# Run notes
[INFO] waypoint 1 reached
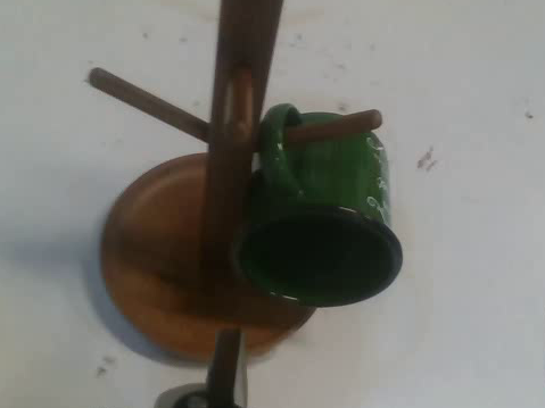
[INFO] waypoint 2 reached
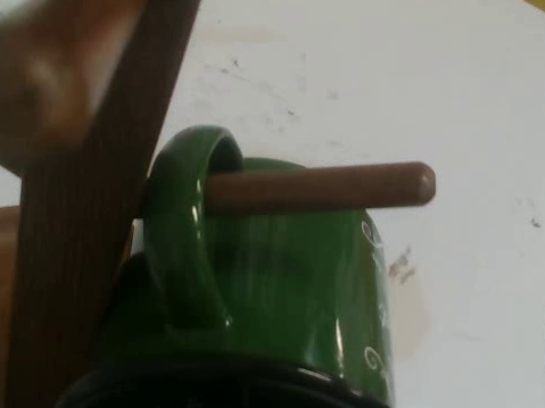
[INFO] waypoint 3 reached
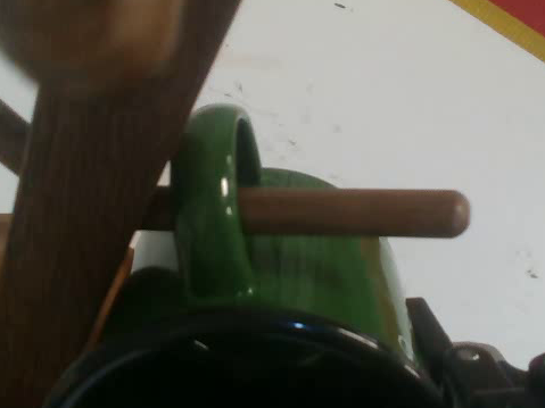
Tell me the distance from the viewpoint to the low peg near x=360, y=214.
12.6 centimetres

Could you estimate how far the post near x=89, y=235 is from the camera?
13.1 centimetres

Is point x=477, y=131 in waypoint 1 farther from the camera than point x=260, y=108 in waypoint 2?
yes

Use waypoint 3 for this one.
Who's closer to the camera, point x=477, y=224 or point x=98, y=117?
point x=98, y=117

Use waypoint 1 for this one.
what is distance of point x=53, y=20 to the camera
55.0 centimetres

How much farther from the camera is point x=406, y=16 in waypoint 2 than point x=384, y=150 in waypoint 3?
7.5 centimetres

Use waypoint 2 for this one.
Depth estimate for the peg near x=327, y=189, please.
13.8 centimetres

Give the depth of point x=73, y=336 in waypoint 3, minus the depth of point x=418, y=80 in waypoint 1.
-40.8 centimetres

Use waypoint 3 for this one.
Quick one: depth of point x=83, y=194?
12.3 centimetres

